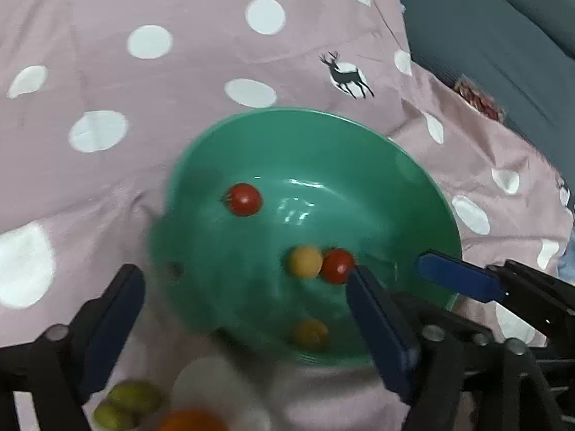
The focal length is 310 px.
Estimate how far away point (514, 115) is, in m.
0.455
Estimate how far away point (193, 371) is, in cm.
16.5
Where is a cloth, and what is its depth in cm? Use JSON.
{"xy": [47, 91], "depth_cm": 34.8}
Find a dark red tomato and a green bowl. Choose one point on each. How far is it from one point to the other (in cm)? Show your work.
Dark red tomato: at (337, 264), depth ≈ 22.6 cm
Green bowl: at (334, 183), depth ≈ 29.3 cm
Offset across the image ≈ 6.3 cm
Depth offset = 29.3 - 22.6 = 6.7 cm
Distance = √(offset across the image² + depth offset²) = √(6.3² + 6.7²) = 9.2 cm
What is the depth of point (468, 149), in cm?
47.8
